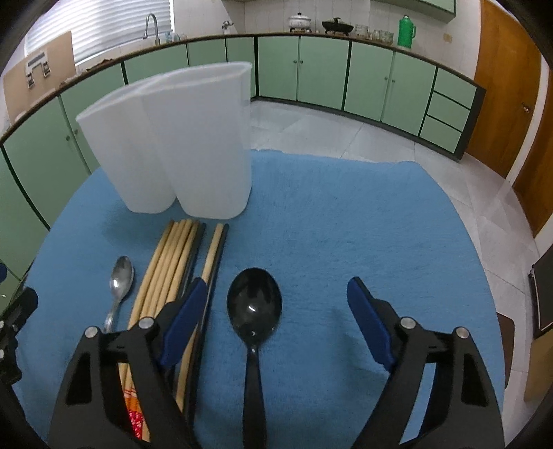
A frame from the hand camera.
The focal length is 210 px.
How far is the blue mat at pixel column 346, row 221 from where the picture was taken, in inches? Approximately 7.4 in
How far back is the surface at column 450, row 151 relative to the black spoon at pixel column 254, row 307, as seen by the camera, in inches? Approximately 46.2 in
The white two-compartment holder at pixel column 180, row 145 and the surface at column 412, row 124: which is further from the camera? The surface at column 412, row 124
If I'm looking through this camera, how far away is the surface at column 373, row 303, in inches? Approximately 3.4 in
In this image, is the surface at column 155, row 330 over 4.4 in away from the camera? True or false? False
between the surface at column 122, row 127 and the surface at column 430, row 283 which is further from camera The surface at column 430, row 283
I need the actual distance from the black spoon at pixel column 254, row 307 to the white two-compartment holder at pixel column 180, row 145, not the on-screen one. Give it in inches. Approximately 4.5 in
